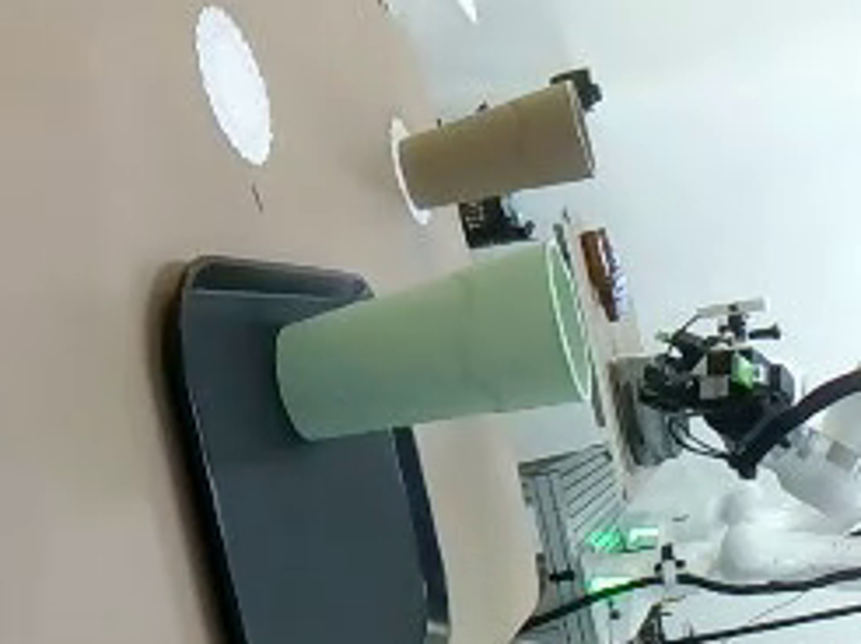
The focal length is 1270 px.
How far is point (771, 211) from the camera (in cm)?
287.1
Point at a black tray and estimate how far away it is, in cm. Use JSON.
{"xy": [320, 540], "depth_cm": 69.4}
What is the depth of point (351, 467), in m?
0.772
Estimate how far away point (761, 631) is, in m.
2.695
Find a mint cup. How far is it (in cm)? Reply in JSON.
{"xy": [470, 344], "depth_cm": 62.3}
